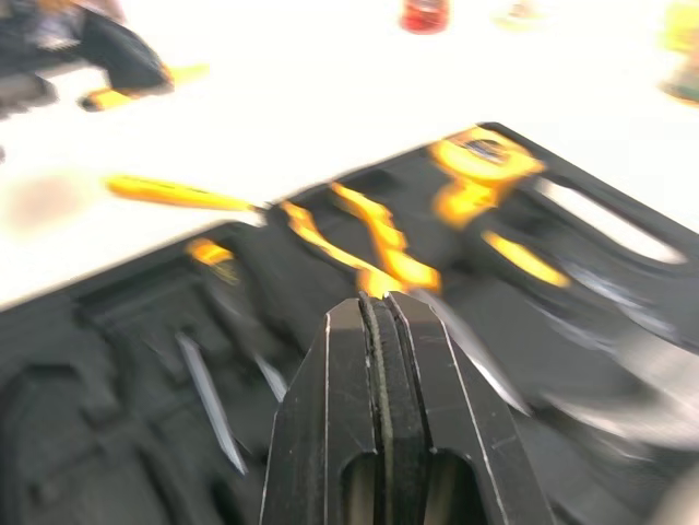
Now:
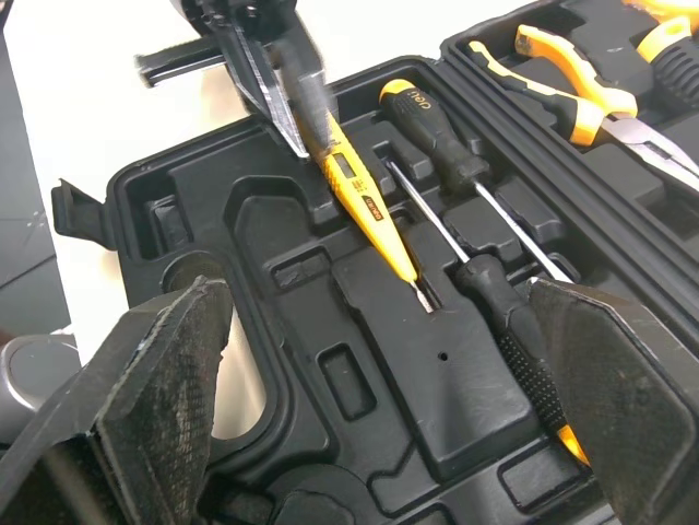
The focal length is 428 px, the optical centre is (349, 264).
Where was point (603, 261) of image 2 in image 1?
hidden
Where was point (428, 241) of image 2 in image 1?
[201, 444]
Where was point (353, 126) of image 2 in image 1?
[170, 295]
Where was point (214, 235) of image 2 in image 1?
out of view
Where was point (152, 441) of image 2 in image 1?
on the gripper
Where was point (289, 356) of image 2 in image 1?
out of view
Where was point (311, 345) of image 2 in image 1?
out of view
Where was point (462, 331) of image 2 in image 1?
out of view
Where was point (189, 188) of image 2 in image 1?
out of view
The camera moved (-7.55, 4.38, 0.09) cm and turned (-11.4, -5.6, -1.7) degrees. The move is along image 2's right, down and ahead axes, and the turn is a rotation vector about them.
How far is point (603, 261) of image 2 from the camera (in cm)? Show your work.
In image 1: hidden, so can't triangulate
Depth ≈ 16.3 cm
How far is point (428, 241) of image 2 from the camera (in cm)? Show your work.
In image 1: (201, 444)
Lens distortion: small
Without the rotation = (201, 444) rotated by (11.4, 5.6, 1.7) degrees = (250, 343)
Disparity in x = 250 - 428 = -178 px
Pixels from centre = 250 - 349 = -99 px
Depth = (focal length · move right - pixels from centre · move ahead) / disparity = (428 · (-7.55) - (-99) · 0.09) / (-178) = (-3231.4 - (-8.91)) / (-178) = -3222.49 / (-178) = 18.1 cm
